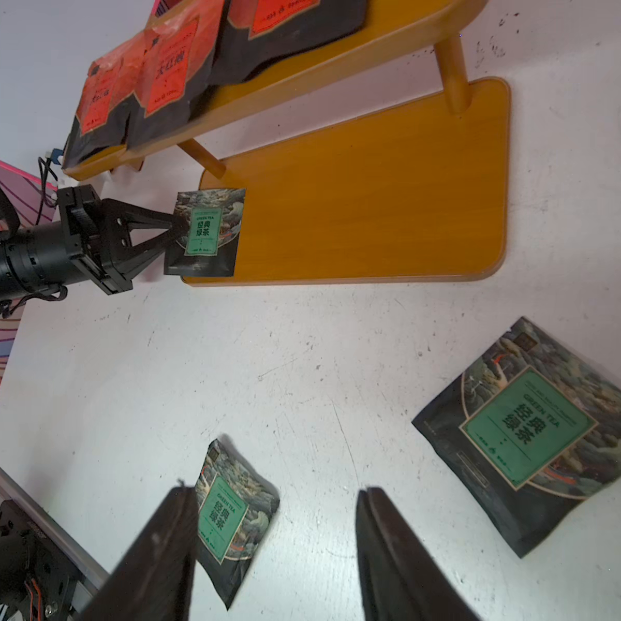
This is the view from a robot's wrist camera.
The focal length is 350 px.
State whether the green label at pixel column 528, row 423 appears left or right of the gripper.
right
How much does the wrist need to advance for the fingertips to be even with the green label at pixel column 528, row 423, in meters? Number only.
0.079
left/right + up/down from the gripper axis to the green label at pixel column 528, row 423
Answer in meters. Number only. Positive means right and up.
[0.131, -0.045]
